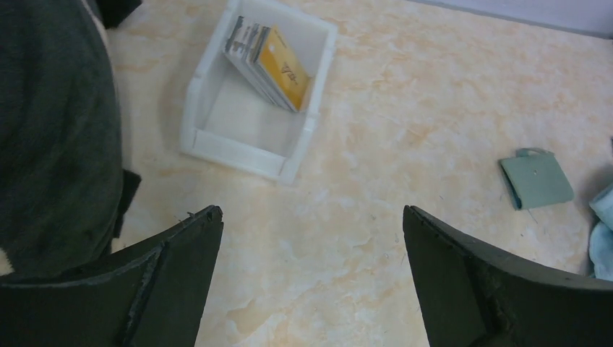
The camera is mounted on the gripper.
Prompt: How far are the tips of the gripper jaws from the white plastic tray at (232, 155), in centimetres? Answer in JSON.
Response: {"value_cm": 18.4}

